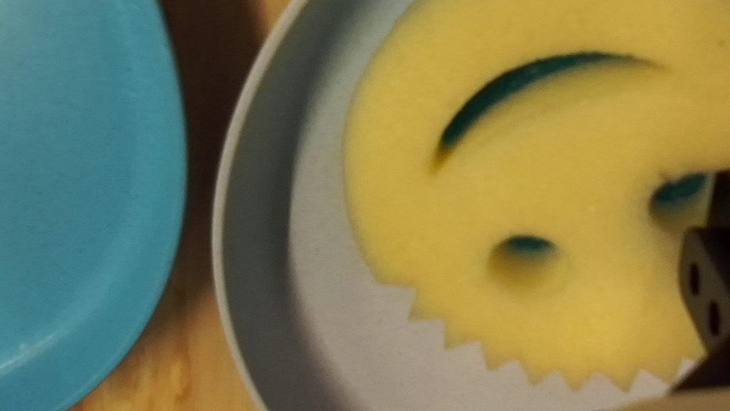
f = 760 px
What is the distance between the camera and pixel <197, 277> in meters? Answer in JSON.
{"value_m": 0.23}

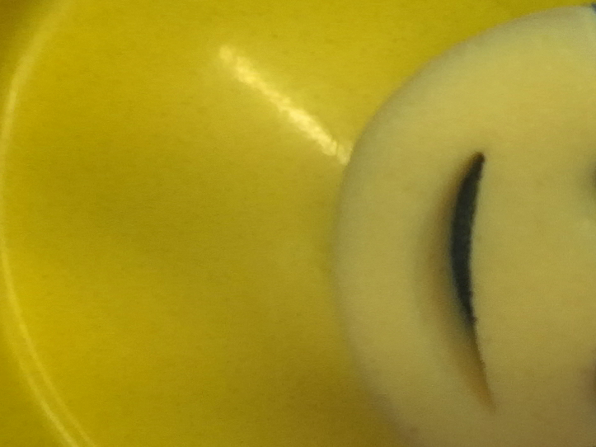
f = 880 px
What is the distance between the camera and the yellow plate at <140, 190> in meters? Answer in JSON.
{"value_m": 0.28}

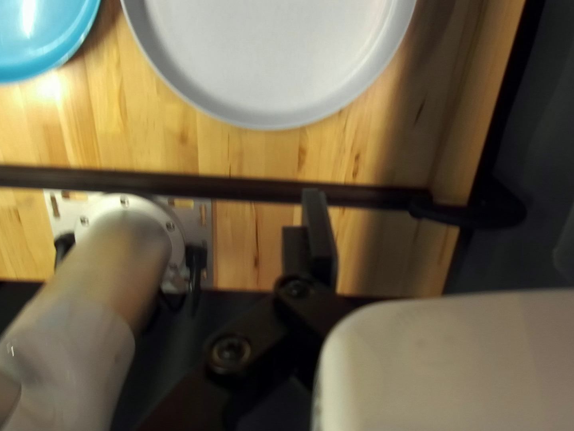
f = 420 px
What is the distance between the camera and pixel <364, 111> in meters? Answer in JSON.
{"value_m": 0.42}

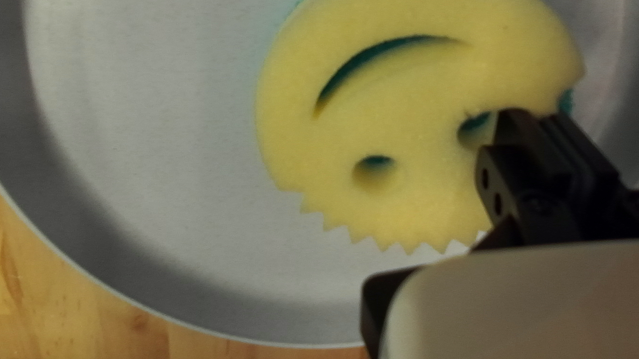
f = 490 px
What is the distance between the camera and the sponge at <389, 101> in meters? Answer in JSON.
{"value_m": 0.14}

